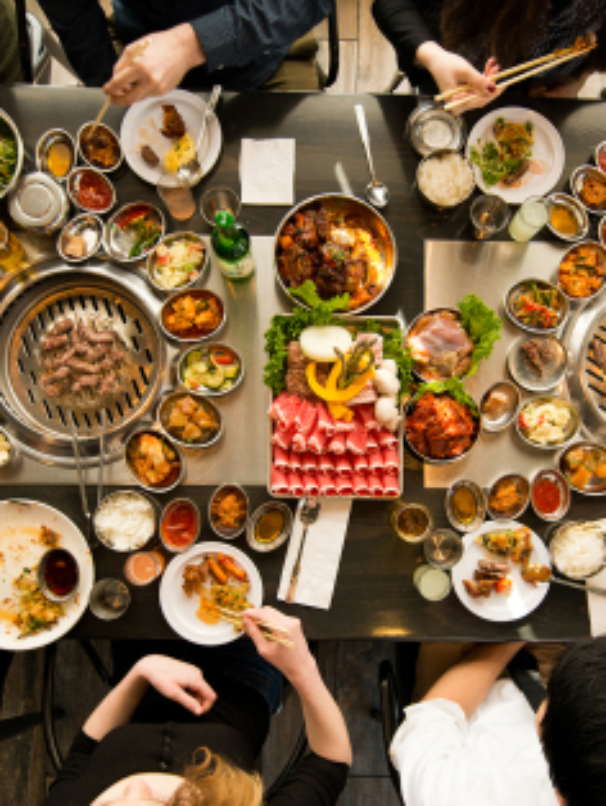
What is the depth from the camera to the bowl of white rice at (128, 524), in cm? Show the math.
Edges: (92, 520), (157, 520)
Physical size parallel to the image plane: about 23.5 cm
Apparent size = 157 - 92 = 65 px
Focal length: about 640 px
Depth = focal length * physical size / apparent size = 640 * 23.5 / 65 = 231.4 cm
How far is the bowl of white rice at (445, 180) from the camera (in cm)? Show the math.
Edges: (416, 180), (475, 180)
Physical size parallel to the image plane: about 22.9 cm
Apparent size = 475 - 416 = 59 px
Depth = focal length * physical size / apparent size = 640 * 22.9 / 59 = 248.4 cm
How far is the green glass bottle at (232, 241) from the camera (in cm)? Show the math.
Edges: (224, 209), (238, 281)
Physical size parallel to the image plane: about 26.3 cm
Apparent size = sqrt((238 - 224)^2 + (281 - 209)^2) = 73 px
Depth = focal length * physical size / apparent size = 640 * 26.3 / 73 = 230.6 cm
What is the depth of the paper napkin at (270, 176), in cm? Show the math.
Edges: (268, 138), (268, 205)
Physical size parallel to the image plane: about 26.1 cm
Apparent size = 205 - 138 = 67 px
Depth = focal length * physical size / apparent size = 640 * 26.1 / 67 = 249.3 cm
